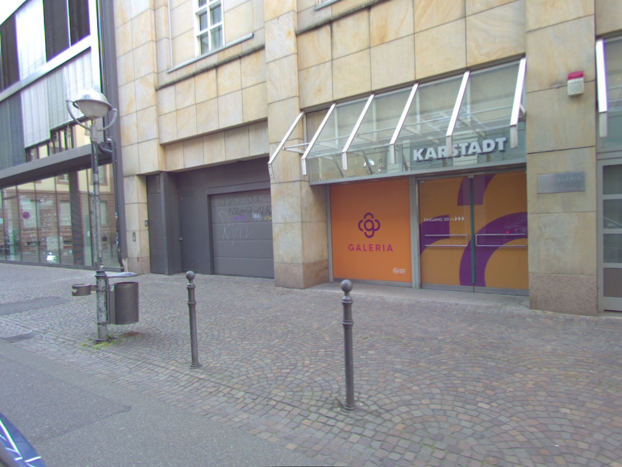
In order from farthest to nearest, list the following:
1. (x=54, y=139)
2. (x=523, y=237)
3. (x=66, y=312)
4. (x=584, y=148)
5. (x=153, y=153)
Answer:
(x=54, y=139), (x=153, y=153), (x=66, y=312), (x=523, y=237), (x=584, y=148)

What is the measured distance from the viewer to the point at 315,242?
8882mm

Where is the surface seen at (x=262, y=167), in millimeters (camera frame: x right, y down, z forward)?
(-1219, -1620, 9841)

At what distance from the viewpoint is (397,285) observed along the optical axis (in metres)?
8.36

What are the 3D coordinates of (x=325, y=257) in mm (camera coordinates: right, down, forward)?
(356, 549, 9216)

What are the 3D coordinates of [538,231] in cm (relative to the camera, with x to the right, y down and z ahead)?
(393, -4, 673)

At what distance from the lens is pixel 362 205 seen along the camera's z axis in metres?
8.75

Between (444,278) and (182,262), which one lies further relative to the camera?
(182,262)

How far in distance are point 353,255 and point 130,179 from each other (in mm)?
7773

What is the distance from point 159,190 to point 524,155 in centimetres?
1004

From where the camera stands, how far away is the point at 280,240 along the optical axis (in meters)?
8.82

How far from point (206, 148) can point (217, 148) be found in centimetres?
45

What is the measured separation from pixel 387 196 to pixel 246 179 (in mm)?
3919

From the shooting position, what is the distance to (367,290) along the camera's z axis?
8.37m

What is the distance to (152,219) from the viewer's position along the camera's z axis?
40.3ft

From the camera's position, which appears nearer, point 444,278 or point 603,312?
point 603,312

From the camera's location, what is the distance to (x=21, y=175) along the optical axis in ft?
52.7

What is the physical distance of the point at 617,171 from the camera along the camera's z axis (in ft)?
18.8

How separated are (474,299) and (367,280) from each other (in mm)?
2411

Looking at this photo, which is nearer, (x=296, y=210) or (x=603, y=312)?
(x=603, y=312)

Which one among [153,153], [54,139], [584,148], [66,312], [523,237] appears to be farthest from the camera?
[54,139]

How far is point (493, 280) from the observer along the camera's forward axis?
7313 millimetres

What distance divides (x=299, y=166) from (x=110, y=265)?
8.87 meters
